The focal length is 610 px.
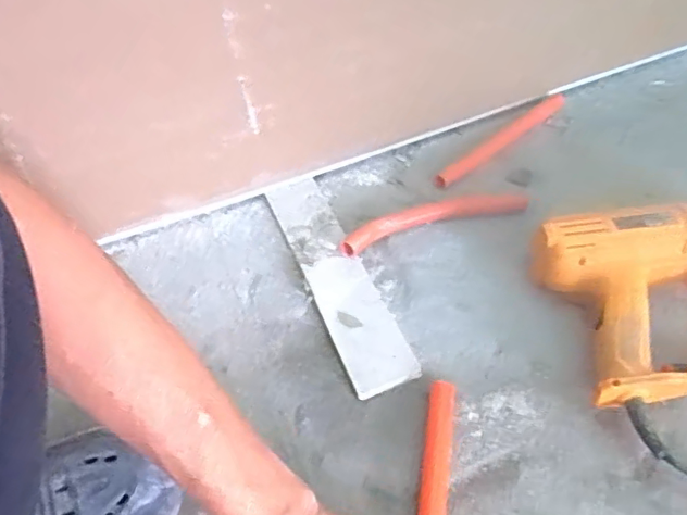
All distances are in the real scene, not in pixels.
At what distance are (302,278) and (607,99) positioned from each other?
50.5 centimetres

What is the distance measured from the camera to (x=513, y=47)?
0.96 meters

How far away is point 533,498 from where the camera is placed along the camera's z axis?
0.47 metres

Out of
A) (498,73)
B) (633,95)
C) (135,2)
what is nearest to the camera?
(135,2)

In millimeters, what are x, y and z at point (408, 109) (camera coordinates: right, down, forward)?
(81, -186, 761)

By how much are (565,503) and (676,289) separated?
0.805 feet

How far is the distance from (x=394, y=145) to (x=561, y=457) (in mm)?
432

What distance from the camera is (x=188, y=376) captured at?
0.34 m

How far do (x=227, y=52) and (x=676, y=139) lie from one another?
560mm

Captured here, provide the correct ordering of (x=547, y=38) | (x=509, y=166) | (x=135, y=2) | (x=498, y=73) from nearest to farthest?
(x=135, y=2) → (x=509, y=166) → (x=547, y=38) → (x=498, y=73)

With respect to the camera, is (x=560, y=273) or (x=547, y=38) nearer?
(x=560, y=273)

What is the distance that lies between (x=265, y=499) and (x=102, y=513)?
0.17 m

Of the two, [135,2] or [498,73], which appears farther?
[498,73]

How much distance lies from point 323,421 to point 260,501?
0.625ft

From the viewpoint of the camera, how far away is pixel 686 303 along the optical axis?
583 millimetres

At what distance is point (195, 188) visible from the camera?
69.4 centimetres

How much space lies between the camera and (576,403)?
1.713 feet

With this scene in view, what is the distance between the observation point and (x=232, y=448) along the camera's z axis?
1.126 feet

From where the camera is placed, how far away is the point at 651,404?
513 mm

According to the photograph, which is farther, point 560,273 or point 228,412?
point 560,273

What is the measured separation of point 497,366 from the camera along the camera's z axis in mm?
553

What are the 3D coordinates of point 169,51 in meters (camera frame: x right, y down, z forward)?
(-0.184, -0.217, 0.641)

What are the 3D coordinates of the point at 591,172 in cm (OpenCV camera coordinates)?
(29.5, -10.1, 72.1)
